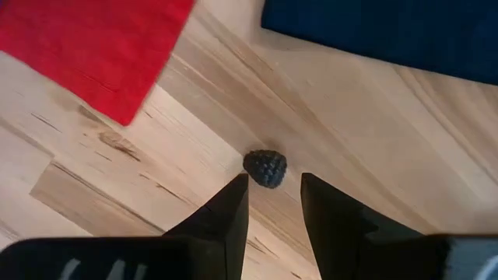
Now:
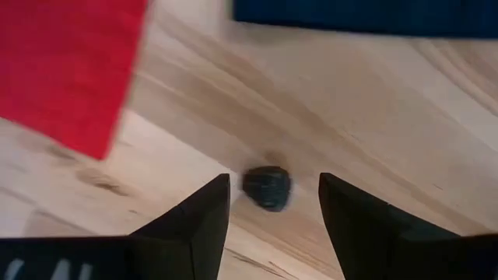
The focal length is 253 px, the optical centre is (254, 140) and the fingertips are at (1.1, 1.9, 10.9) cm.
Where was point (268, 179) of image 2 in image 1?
[267, 160]
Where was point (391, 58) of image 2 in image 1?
[377, 77]
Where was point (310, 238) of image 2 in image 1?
[292, 218]
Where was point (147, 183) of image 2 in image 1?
[160, 152]
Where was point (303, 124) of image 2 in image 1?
[301, 119]
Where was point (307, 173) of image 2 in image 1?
[298, 161]
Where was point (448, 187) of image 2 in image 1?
[408, 188]
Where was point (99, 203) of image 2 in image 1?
[113, 164]
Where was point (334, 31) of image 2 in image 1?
[336, 48]
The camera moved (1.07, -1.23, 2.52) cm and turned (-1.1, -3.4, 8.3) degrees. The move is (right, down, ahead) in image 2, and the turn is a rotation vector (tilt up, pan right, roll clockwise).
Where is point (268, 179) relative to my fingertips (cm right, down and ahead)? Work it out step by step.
In image 1: (267, 160)
Lens distortion: small
With the camera's turn undone = (267, 160) rotated by (1.1, 3.4, -8.3) degrees = (284, 152)
Shift in y = 152 - 179 = -27 px
Pixels from centre = 152 - 140 = 12 px
Depth = (focal length * move down - pixels from centre * move ahead) / shift = (253 * (-1.23) - 12 * 2.52) / (-27) = (-311.19 - 30.24) / (-27) = -341.43 / (-27) = 12.6 cm
Right of the camera = (x - centre x) * depth / focal length = (268 - 254) * 12.6 / 253 = 0.7 cm
Down from the camera = (y - centre y) * depth / focal length = (179 - 140) * 12.6 / 253 = 1.9 cm
Offset = (right, down, depth) - fingertips = (0.7, 1.9, 12.6) - (1.1, 1.9, 10.9) = (-0.4, 0.0, 1.7) cm
Between the fingers? no
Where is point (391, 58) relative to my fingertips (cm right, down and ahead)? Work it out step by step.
In image 1: (377, 77)
Lens distortion: small
With the camera's turn undone = (377, 77) rotated by (1.1, 3.4, -8.3) degrees = (386, 51)
Shift in y = 51 - 58 = -7 px, too small to triangulate
Depth: about 11.4 cm
Right of the camera = (x - centre x) * depth / focal length = (391 - 254) * 11.4 / 253 = 6.2 cm
Down from the camera = (y - centre y) * depth / focal length = (58 - 140) * 11.4 / 253 = -3.7 cm
Offset = (right, down, depth) - fingertips = (6.2, -3.7, 11.4) - (1.1, 1.9, 10.9) = (5.1, -5.6, 0.5) cm
Between the fingers? no
